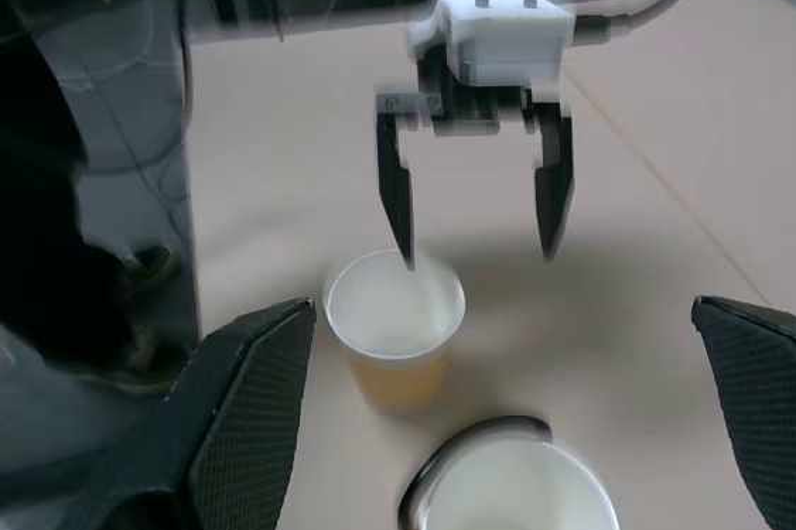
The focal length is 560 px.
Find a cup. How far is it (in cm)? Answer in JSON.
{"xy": [393, 317], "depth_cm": 35.0}
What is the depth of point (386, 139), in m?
0.269
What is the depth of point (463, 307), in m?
0.300
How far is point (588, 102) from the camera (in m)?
0.584
